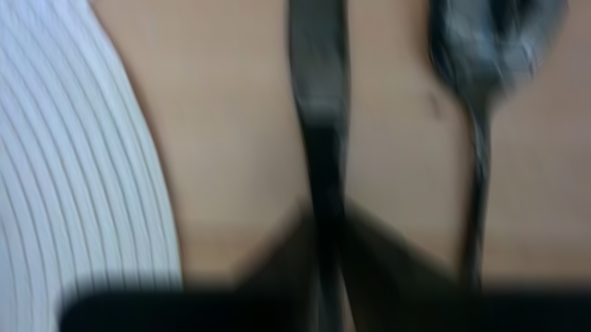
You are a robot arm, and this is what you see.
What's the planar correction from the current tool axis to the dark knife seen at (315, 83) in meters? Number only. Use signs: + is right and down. -0.004, -0.047
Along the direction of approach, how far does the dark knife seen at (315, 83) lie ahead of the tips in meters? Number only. 0.009
